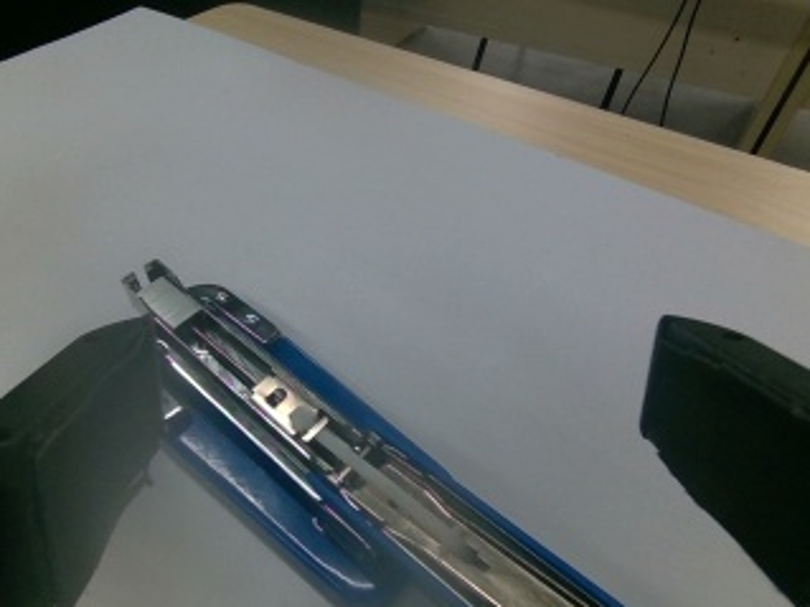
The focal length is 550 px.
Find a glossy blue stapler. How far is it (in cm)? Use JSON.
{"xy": [361, 509], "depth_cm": 14.1}
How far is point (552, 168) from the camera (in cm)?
29.0
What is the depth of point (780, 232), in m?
0.281
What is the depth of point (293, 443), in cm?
15.8
